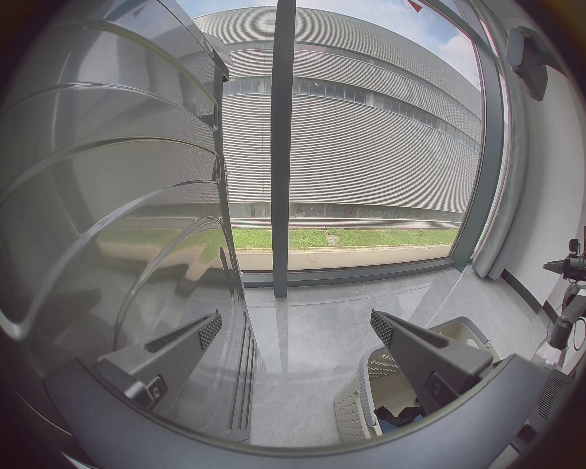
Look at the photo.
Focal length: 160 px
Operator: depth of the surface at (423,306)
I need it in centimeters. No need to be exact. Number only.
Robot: 69
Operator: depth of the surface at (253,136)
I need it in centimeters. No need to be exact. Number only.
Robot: 56
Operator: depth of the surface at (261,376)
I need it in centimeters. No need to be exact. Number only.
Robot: 44
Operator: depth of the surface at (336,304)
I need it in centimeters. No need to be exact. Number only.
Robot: 76
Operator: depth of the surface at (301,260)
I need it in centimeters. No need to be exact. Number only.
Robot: 90
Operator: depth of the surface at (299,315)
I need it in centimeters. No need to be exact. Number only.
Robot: 70
